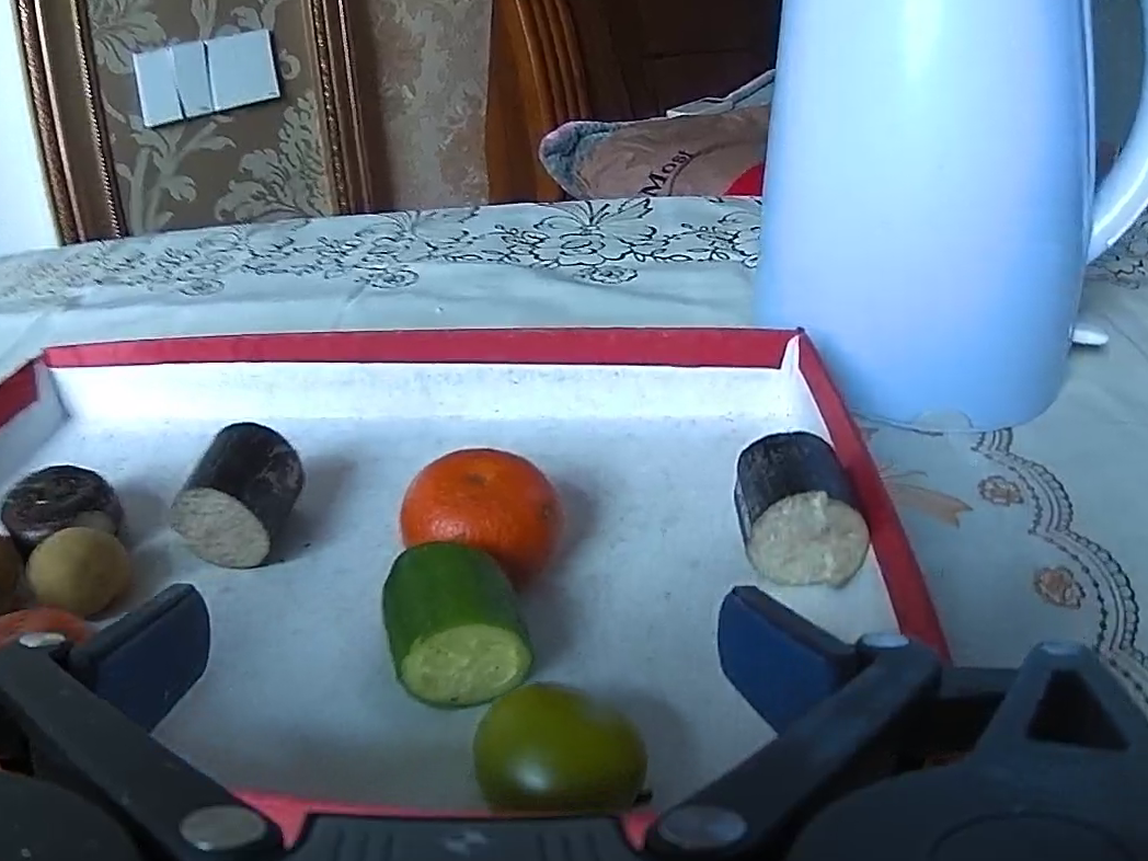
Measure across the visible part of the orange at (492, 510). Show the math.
True span ≈ 4.3 cm
Opposite edges: (411, 482), (559, 534)
Span in the image = √((559 − 411)² + (534 − 482)²) = 157 px
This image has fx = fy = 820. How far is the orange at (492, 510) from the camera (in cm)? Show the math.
Depth = focal length × true span / span in the image = 820 × 4.3 / 157 = 22.5 cm
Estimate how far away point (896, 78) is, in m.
0.247
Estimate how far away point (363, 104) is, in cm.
105.8
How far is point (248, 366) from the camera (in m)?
0.315
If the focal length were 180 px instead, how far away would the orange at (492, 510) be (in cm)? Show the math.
Depth = focal length × true span / span in the image = 180 × 4.3 / 157 = 4.9 cm
